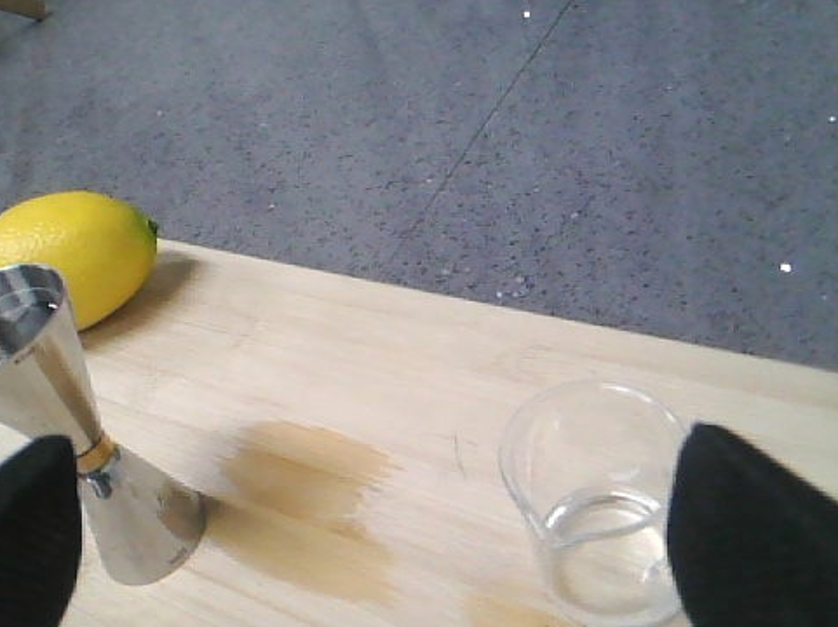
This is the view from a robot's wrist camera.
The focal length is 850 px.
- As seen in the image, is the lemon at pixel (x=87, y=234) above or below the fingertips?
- above
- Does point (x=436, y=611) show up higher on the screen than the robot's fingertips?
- no
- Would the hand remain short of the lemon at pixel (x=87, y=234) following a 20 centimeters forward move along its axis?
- yes
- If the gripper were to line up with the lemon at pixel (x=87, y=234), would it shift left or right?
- left
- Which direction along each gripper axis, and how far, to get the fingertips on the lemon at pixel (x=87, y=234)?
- 13.1 centimeters left, 5.4 centimeters down, 26.8 centimeters forward
